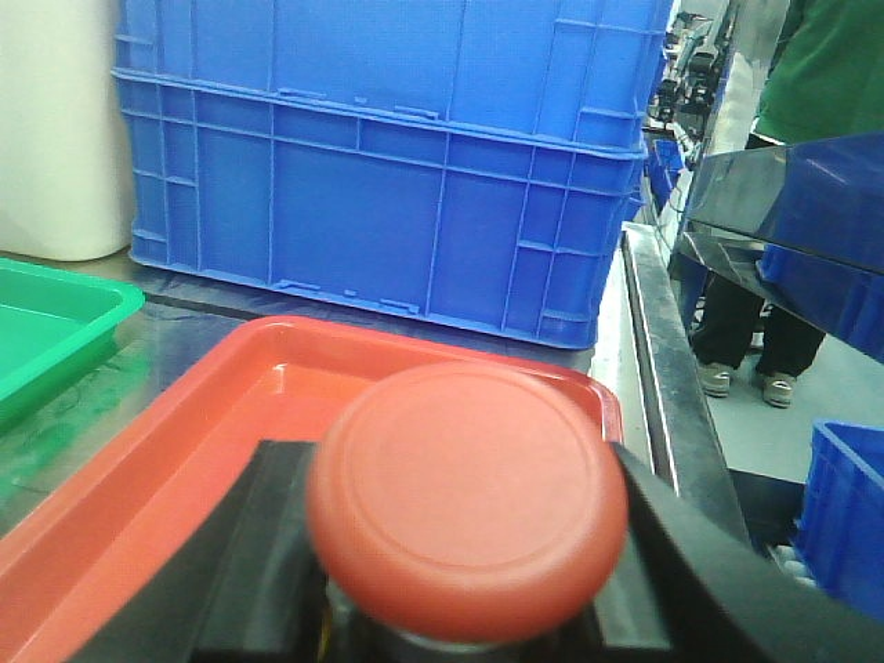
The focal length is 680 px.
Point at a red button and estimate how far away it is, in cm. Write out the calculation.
Position in the image: (467, 491)
Edges: (308, 502), (626, 502)
Size in the image = 626 - 308 = 318 px
Physical size ≈ 3.7 cm
Distance = focal length · physical size / size in the image = 680 · 3.7 / 318 = 7.9 cm
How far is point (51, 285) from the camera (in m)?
0.509
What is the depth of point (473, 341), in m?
0.556
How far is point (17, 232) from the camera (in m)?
0.592
